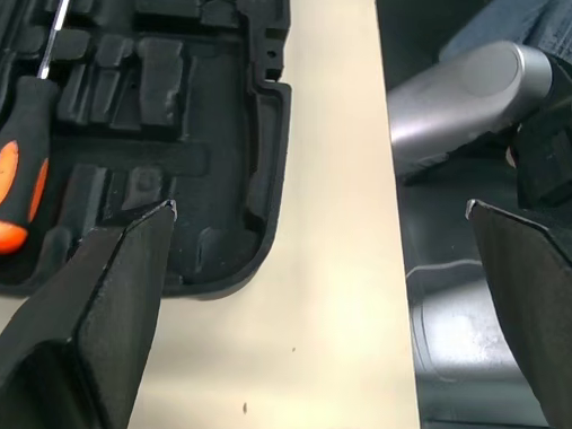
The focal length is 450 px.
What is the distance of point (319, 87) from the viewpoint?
247 mm

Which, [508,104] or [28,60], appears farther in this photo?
[508,104]

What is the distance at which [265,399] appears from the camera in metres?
0.183

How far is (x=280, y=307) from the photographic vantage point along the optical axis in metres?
0.197

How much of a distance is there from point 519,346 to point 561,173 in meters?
0.313

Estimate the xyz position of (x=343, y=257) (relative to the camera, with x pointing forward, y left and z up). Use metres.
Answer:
(0.210, -0.027, -0.020)

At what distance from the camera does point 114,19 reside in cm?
23.3

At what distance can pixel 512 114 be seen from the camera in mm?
408

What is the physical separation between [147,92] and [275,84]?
0.061 metres

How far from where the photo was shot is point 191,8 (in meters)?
0.237

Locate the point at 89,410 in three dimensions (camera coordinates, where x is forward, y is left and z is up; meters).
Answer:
(0.068, 0.029, -0.029)

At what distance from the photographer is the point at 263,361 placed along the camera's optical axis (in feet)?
0.617

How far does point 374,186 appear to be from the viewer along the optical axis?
22.6cm

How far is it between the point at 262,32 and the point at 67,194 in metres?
0.122

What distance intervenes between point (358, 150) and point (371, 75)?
5.4cm

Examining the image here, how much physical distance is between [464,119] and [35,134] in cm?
37.9

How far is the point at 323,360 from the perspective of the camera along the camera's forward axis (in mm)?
192

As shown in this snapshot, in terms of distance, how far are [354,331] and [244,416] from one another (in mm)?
58

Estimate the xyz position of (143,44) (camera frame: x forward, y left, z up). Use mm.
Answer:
(219, 71, 85)

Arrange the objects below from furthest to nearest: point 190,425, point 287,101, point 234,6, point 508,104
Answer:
point 508,104 → point 234,6 → point 287,101 → point 190,425

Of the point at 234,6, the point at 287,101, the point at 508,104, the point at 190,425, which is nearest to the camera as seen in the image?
the point at 190,425

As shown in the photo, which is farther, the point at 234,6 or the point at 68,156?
the point at 234,6
